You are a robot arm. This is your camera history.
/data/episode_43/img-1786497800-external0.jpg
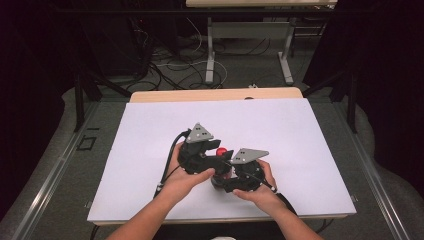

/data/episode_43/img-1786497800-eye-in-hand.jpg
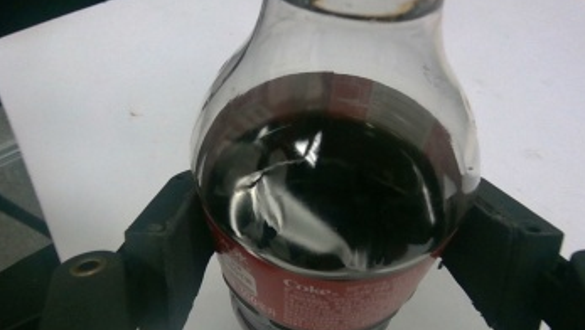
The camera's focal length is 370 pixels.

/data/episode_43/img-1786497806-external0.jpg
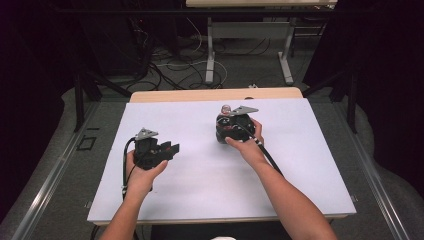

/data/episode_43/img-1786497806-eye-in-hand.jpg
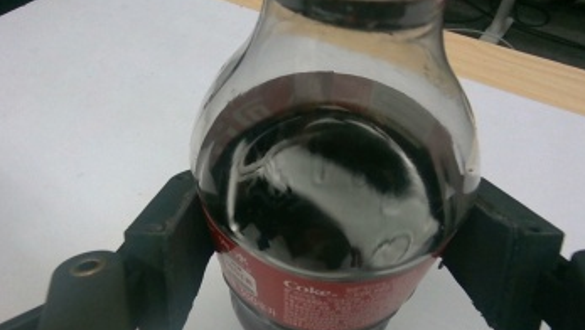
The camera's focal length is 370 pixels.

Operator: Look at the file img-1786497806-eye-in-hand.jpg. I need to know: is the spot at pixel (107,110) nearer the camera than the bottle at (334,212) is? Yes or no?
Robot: no
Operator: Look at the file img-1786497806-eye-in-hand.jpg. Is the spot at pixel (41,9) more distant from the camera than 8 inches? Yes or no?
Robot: yes
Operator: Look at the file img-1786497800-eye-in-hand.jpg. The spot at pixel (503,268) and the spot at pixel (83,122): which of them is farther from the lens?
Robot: the spot at pixel (83,122)
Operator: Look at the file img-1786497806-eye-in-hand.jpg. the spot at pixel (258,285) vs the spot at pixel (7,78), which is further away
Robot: the spot at pixel (7,78)
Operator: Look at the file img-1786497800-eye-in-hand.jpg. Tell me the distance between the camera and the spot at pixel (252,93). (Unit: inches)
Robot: approx. 3.0 inches
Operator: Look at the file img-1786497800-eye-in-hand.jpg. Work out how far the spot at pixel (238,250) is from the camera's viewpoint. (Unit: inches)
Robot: approx. 3.0 inches
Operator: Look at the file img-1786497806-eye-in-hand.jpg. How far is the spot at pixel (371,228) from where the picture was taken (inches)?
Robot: approx. 2.6 inches
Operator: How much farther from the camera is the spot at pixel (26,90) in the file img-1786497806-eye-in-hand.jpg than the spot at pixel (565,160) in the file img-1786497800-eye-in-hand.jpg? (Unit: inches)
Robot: 2.2 inches
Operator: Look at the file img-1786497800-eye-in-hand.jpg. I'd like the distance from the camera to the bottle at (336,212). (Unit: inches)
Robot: approx. 2.8 inches
